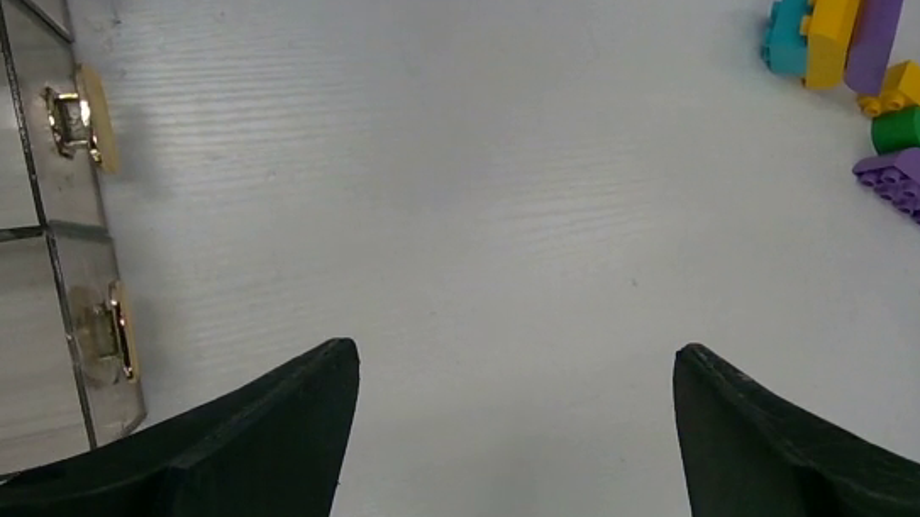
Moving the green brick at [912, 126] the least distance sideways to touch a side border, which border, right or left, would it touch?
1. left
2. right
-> 2
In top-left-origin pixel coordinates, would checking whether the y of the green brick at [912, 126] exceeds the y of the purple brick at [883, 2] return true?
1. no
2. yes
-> 2
